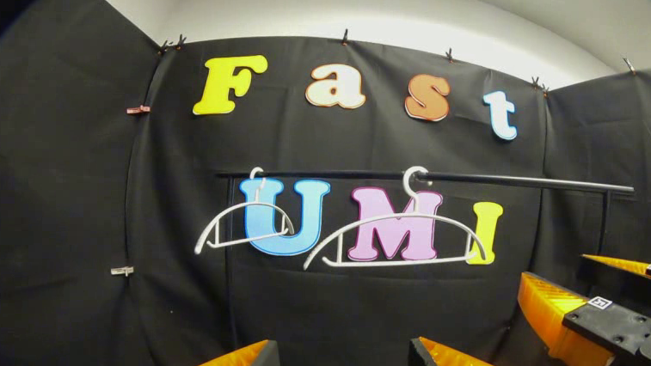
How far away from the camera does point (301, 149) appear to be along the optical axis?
1.048 metres

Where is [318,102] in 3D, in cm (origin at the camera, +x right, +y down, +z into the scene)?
(-3.1, -36.7, 106.3)

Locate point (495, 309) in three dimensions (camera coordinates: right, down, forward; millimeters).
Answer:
(820, 674, 1006)

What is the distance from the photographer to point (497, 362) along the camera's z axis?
99.2 cm

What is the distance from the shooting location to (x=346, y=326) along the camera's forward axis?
3.216ft

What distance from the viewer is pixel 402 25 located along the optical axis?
47.87 inches

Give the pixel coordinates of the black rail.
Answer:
[525,181]

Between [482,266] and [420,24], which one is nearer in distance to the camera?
[482,266]

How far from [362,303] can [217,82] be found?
1.207m

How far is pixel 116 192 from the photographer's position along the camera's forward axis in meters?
0.886

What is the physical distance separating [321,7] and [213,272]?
157.6cm

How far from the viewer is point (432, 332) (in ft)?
3.249

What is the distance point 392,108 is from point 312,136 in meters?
0.351

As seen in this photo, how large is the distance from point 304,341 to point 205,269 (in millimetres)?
539

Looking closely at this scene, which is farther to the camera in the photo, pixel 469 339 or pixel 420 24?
pixel 420 24

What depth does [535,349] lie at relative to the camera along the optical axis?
0.827 metres

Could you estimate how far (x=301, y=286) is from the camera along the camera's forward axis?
99.1cm
